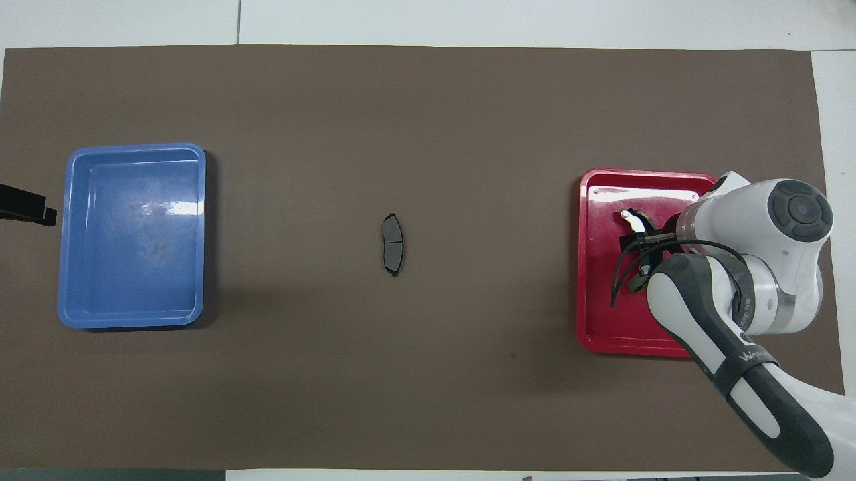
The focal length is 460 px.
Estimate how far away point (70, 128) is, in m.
0.883
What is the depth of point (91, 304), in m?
0.843
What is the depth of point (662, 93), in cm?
88.5
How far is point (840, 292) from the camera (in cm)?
84.4
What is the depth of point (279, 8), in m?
0.912
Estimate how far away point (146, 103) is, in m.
0.886
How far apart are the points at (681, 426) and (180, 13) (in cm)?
123.3
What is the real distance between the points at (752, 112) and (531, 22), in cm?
46.0
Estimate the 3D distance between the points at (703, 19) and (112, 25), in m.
1.181
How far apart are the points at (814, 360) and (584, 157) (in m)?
0.554
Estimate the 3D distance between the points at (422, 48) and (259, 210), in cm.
44.3
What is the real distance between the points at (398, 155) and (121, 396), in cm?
66.4
